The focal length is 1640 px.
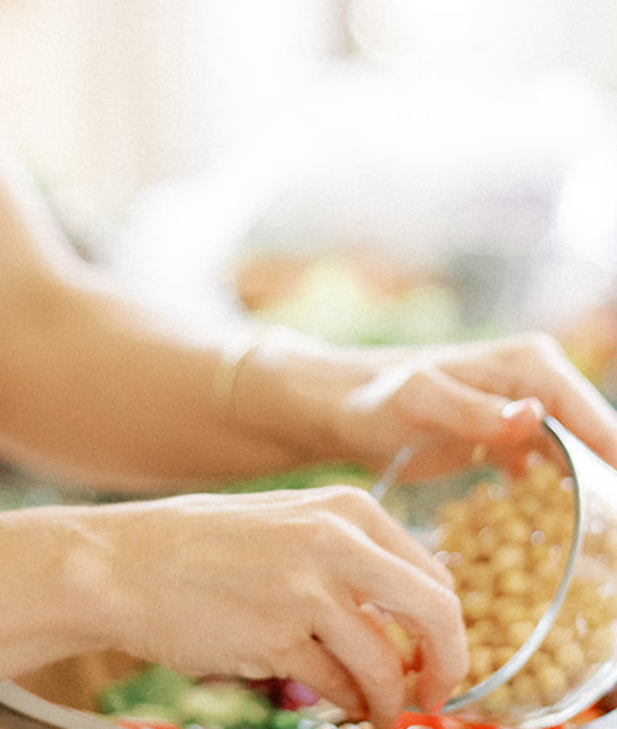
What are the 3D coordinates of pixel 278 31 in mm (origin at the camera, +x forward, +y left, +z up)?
(3319, 62, 684)

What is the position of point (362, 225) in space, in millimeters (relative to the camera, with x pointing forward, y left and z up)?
(2175, -72, 185)

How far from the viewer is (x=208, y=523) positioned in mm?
716

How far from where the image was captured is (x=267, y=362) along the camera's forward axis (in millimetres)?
1037

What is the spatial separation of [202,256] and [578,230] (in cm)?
48

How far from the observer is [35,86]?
125 inches

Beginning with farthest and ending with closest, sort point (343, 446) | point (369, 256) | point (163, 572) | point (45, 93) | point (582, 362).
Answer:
1. point (45, 93)
2. point (369, 256)
3. point (582, 362)
4. point (343, 446)
5. point (163, 572)

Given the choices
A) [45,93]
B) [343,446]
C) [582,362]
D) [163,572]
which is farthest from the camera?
[45,93]

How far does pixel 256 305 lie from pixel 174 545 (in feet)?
4.33

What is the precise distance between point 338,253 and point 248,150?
433 mm

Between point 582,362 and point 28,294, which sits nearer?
point 28,294

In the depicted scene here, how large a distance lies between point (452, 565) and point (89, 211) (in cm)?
135

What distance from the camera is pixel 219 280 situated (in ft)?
6.74

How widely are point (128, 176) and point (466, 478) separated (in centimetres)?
245

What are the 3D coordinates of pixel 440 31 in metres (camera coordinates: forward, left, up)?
(3.54, -0.29, 0.73)

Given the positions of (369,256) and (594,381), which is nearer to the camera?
(594,381)

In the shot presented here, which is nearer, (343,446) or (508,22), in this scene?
(343,446)

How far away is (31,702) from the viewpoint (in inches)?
29.0

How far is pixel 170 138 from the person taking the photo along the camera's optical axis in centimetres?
326

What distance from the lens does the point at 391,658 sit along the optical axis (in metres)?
0.72

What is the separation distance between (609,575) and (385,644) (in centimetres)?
14

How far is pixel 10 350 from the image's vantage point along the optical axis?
1.11m

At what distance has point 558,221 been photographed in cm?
209
